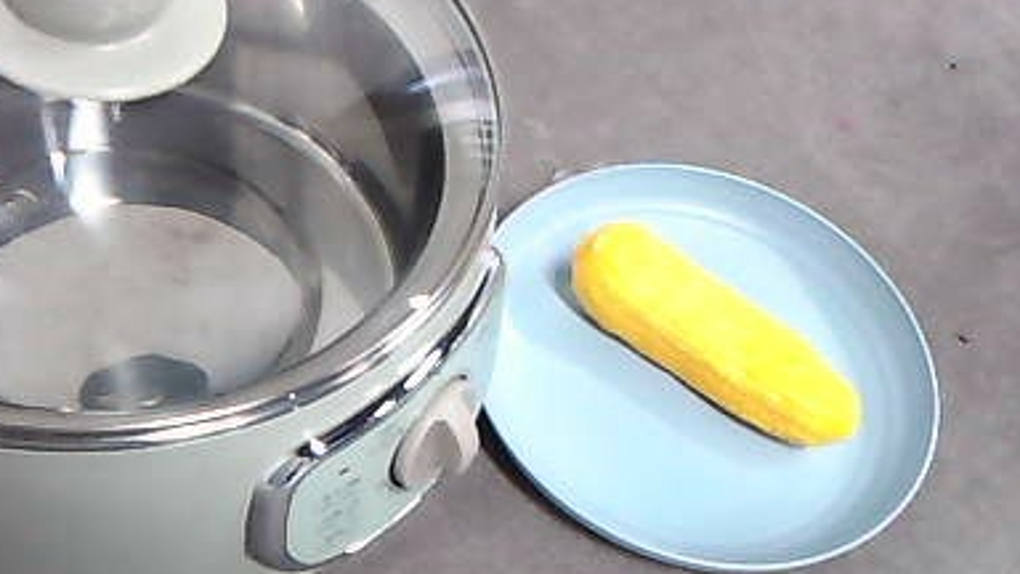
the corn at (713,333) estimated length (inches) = 5
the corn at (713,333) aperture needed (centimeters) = 5
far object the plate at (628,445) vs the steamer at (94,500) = plate
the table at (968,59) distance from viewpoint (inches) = 26
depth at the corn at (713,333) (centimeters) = 49
